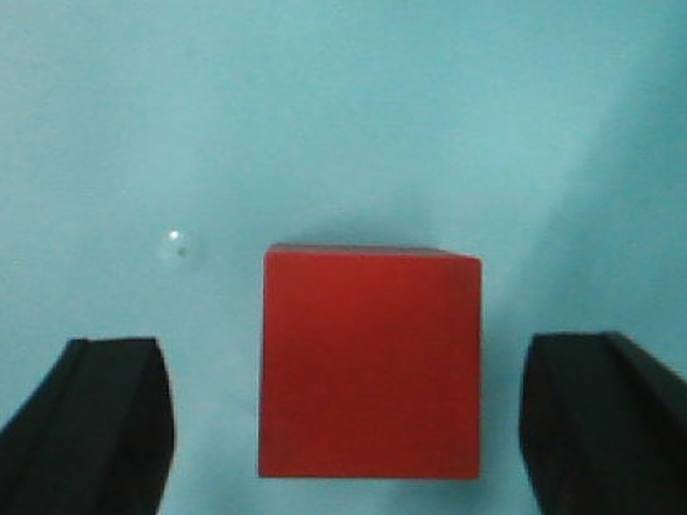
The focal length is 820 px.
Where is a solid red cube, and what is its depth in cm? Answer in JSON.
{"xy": [373, 330], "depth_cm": 14.2}
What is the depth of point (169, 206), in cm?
17.8
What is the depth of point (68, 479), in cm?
8.4
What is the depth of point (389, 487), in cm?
17.9
